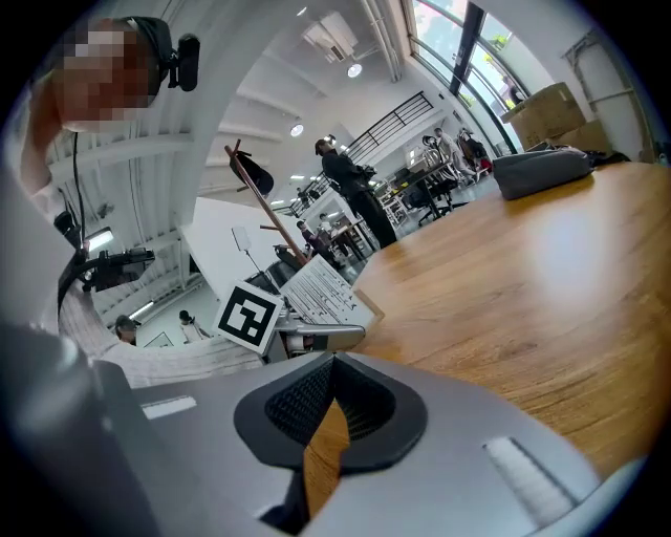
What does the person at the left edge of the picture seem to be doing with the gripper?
Holding it over or beside a table

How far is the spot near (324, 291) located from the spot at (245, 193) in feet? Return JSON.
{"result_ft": 17.8}

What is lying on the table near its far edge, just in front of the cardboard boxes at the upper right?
It is a grey pouch or case.

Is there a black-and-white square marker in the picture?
Yes, there is.

